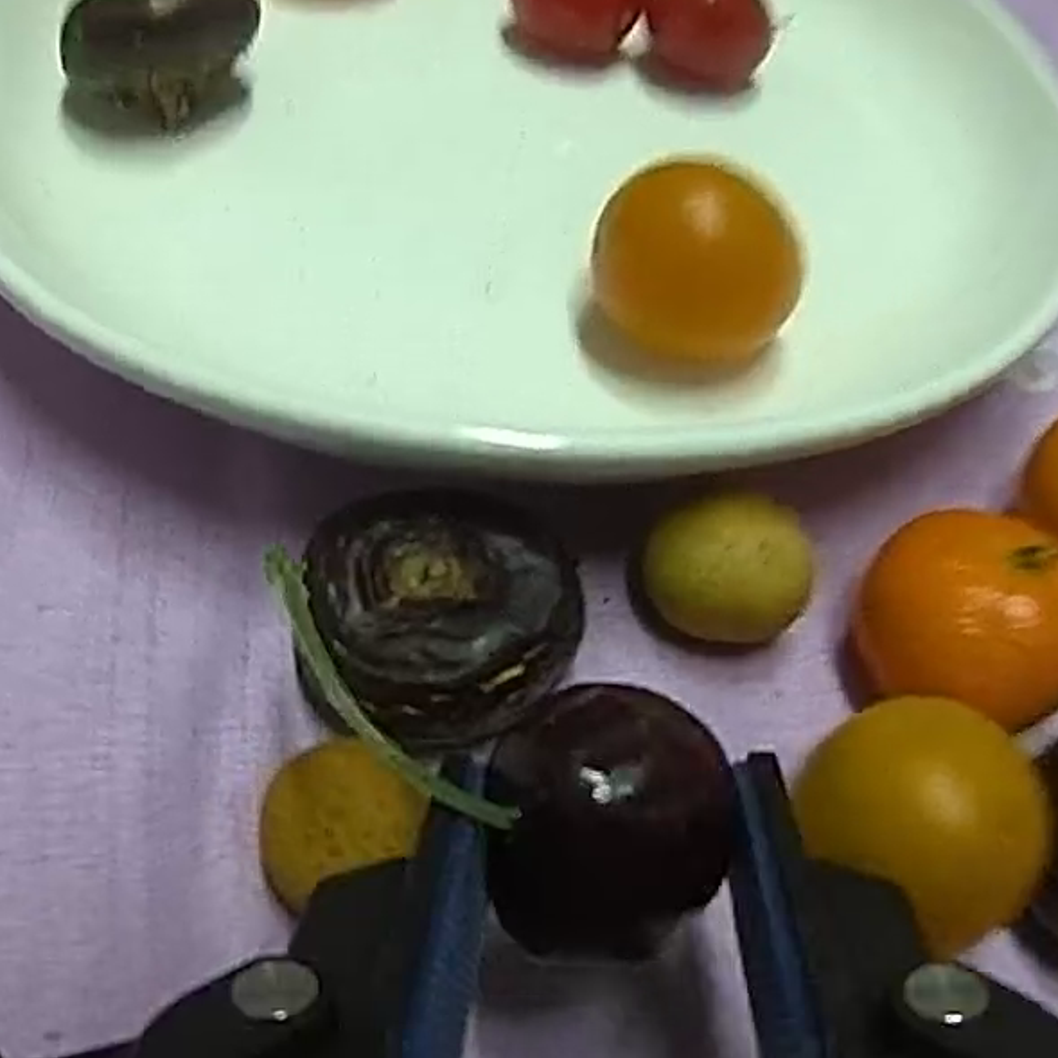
- In the real world, how wide is the small yellow fruit? Don't use digits.
- three centimetres
- how far between the small yellow fruit at (724, 566) and the white oval plate at (423, 367)
Don't use digits.
- seven centimetres
- Test: the dark cherry width greater than 5 centimetres?
- no
- What's the range from the camera to the white oval plate? Don't use digits.
- nineteen centimetres
- Compute the depth of the small yellow fruit in camera coordinates. Don't use digits.
- sixteen centimetres
